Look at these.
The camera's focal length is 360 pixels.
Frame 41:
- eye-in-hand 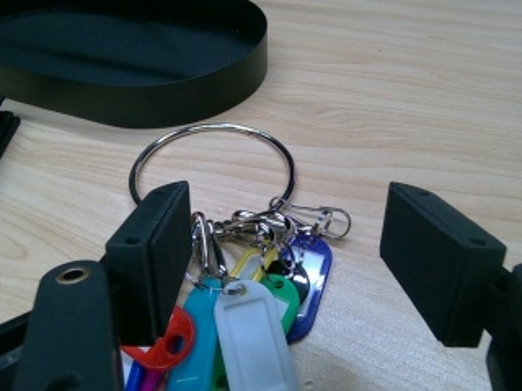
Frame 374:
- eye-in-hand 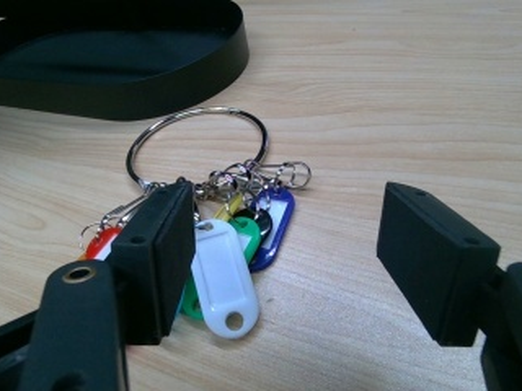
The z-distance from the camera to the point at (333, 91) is 242 mm.
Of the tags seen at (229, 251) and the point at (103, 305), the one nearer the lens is the point at (103, 305).
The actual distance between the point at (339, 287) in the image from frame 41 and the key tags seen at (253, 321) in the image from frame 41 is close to 44 mm.
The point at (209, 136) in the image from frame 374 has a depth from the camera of 226 mm.
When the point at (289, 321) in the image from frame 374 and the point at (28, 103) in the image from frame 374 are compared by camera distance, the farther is the point at (28, 103) in the image from frame 374.
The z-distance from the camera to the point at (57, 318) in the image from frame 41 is 57 mm.
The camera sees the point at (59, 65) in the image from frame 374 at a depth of 336 mm.
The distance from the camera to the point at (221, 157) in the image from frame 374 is 210 mm.
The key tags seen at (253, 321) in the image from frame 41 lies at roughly 119 mm from the camera.
